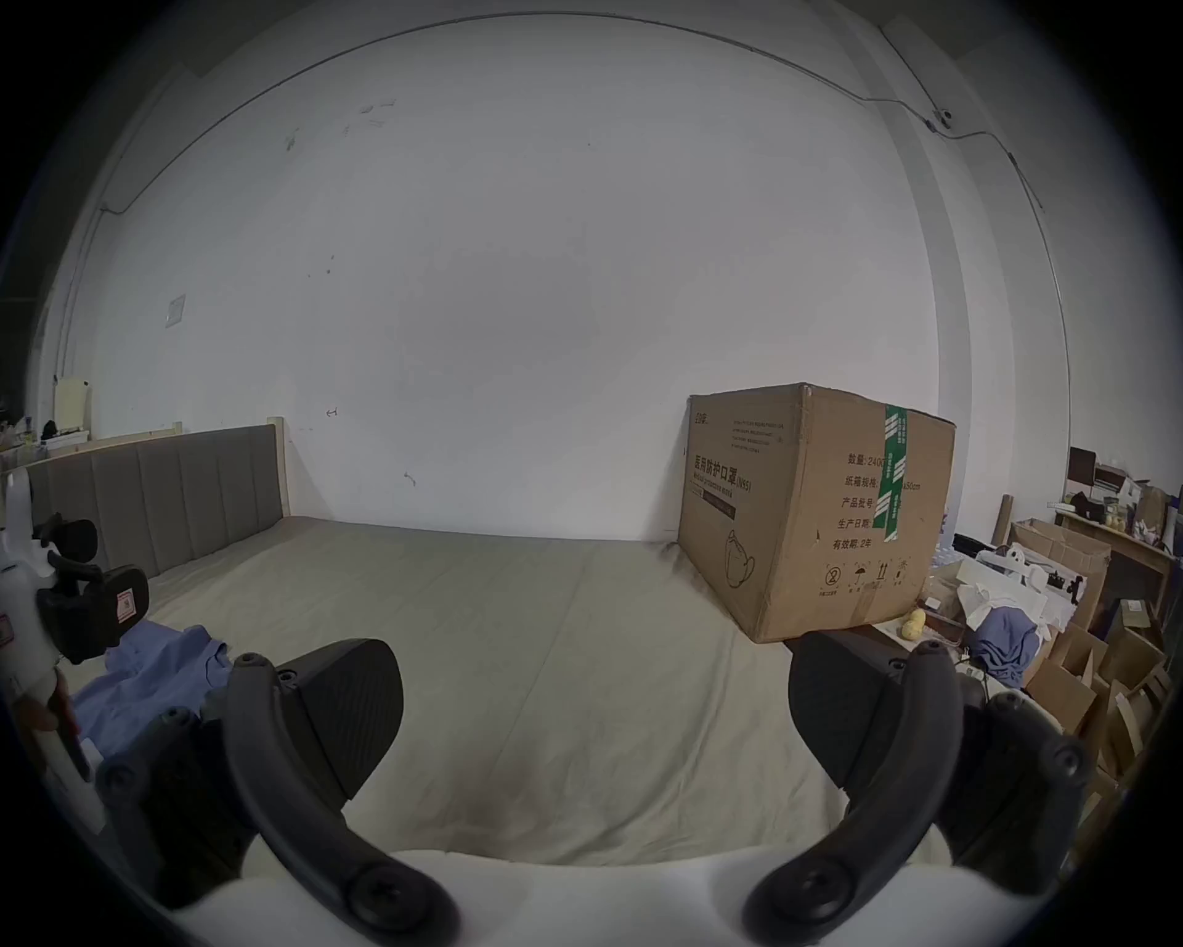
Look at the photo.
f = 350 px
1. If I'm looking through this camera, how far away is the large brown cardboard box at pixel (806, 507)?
Looks like 54.5 cm.
